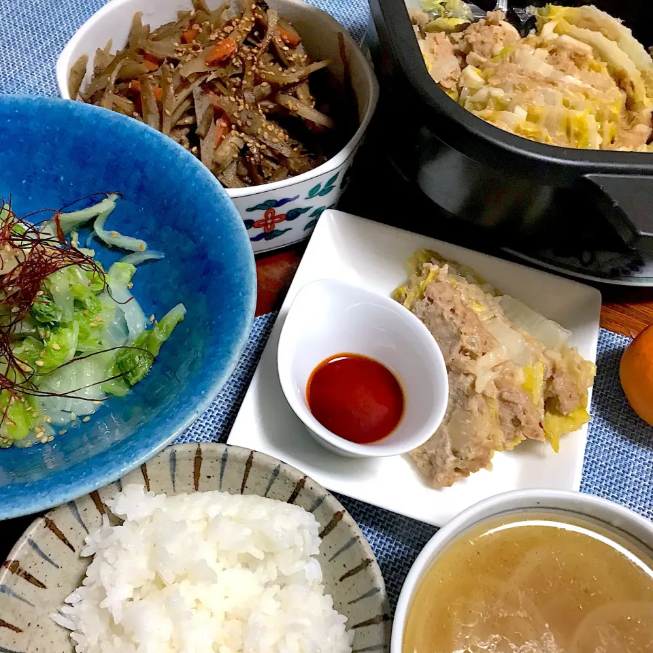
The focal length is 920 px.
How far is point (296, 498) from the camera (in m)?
0.40
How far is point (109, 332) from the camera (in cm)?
41.9
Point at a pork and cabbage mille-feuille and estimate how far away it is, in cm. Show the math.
Location: (492, 371)
Endpoints: (434, 252), (520, 442)
Apparent span = sqrt((520 - 434)^2 + (442 - 252)^2) = 209 px
Actual span ≈ 9.9 cm
Distance = focal length * actual span / apparent span = 920 * 9.9 / 209 = 43.6 cm
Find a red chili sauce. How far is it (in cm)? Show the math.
Location: (355, 398)
Endpoints: (311, 373), (398, 422)
Apparent span = sqrt((398 - 311)^2 + (422 - 373)^2) = 100 px
Actual span ≈ 4.8 cm
Distance = focal length * actual span / apparent span = 920 * 4.8 / 100 = 44.2 cm
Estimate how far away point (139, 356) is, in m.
0.41
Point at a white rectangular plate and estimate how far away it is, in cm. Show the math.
Location: (399, 475)
Endpoints: (255, 374), (595, 360)
Apparent span = sqrt((595 - 255)^2 + (374 - 360)^2) = 340 px
Actual span ≈ 16.0 cm
Distance = focal length * actual span / apparent span = 920 * 16.0 / 340 = 43.3 cm
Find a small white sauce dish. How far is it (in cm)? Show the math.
Location: (369, 337)
Endpoints: (294, 300), (439, 424)
Apparent span = sqrt((439 - 294)^2 + (424 - 300)^2) = 191 px
Actual span ≈ 9.0 cm
Distance = focal length * actual span / apparent span = 920 * 9.0 / 191 = 43.4 cm
